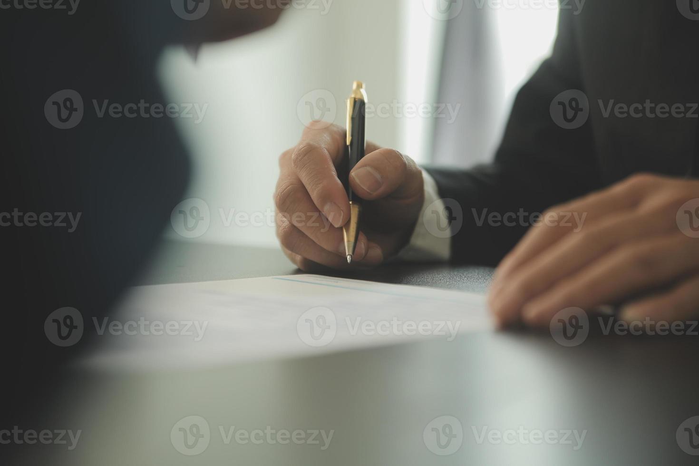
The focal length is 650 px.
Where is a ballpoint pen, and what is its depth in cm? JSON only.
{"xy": [354, 159], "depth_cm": 51.4}
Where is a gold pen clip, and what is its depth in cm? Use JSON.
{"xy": [351, 102], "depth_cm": 51.3}
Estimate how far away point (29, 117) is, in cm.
33.3
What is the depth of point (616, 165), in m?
0.618
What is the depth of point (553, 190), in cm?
69.1
